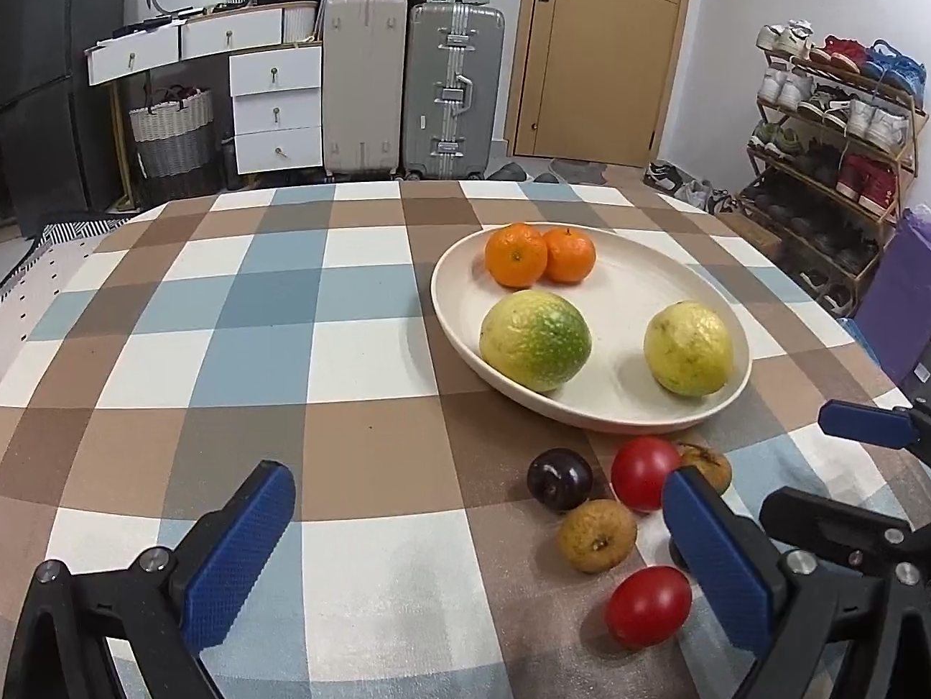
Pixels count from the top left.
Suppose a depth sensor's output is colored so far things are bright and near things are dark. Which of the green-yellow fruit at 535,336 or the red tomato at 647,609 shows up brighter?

The green-yellow fruit

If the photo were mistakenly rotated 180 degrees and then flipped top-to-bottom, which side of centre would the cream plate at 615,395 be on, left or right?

Left

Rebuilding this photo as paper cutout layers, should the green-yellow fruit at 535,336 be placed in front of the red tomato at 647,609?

No

